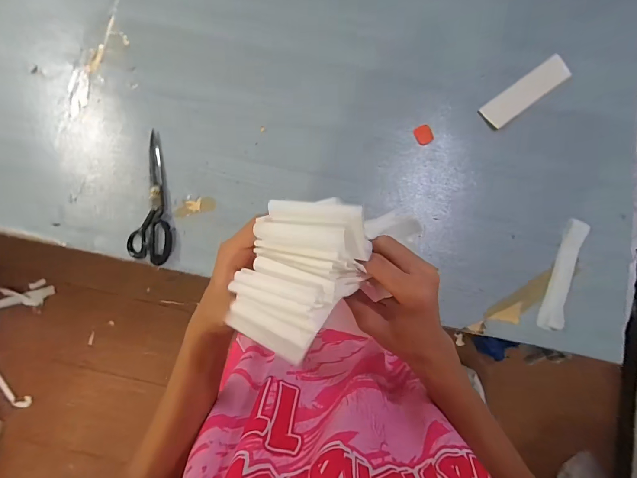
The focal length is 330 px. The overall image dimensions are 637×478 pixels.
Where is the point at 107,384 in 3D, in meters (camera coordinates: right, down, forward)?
(-0.888, 0.610, 1.381)

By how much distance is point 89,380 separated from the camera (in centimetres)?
138.3

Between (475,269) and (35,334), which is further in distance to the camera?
(35,334)

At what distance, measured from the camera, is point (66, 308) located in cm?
137.7

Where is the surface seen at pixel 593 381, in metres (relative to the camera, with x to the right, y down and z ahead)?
(1.077, 0.558, 1.288)

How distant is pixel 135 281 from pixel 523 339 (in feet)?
4.58

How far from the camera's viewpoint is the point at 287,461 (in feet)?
0.86

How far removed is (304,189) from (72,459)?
151.4 cm

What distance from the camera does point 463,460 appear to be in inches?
10.30

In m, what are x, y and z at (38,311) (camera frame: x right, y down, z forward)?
(-1.162, 0.303, 1.366)

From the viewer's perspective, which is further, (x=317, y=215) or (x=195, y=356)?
(x=195, y=356)

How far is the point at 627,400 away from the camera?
138.9cm

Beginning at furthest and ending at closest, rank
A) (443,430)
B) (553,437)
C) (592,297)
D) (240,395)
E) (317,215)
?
1. (553,437)
2. (592,297)
3. (240,395)
4. (443,430)
5. (317,215)

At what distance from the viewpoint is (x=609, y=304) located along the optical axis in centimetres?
76.8

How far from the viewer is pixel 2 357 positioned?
1.34m

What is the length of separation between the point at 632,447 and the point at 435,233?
1551 mm

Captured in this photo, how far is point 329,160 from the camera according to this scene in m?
0.78

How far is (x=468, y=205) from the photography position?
2.423ft

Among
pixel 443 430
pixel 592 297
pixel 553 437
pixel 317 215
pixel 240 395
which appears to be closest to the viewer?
pixel 317 215

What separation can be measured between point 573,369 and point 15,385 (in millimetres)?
2249

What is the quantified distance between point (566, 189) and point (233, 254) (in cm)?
75.5

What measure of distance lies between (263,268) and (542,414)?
1583 millimetres

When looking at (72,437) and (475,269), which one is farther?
(72,437)
